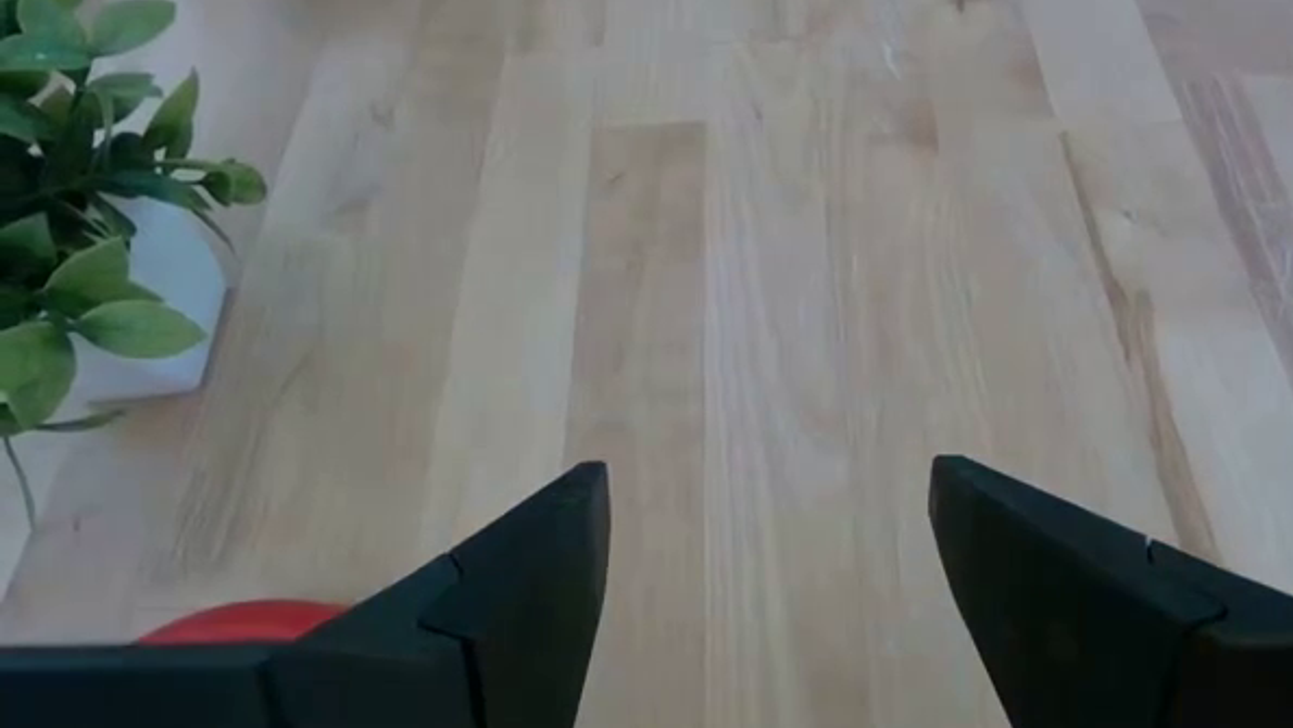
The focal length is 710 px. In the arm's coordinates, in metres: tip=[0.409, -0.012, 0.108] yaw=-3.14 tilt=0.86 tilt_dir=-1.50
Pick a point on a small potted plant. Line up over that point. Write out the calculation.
Small potted plant: at (114, 285)
Spot straight below the gripper: (765, 604)
Error right in the picture ≈ -0.166 m
Error up in the picture ≈ 0.067 m
Picture right, in the arm's axes = (cos(yaw), sin(yaw)) = (cos(-3.14), sin(-3.14)) = (-1.000, -0.002)
Picture up, in the arm's axes = (-sin(yaw), cos(yaw)) = (0.002, -1.000)
Move = error right × picture right + error up × picture up = -0.166 × (-1.000, -0.002) + 0.067 × (0.002, -1.000) = (0.166, -0.067) m
Target = tip + move = (0.409, -0.012) + (0.166, -0.067) = (0.575, -0.079) m
Length of the move = √(0.166² + (-0.067)²) = 0.179 m
Already lined up (within 0.02 m)? 0.179 ≥ 0.02, so no
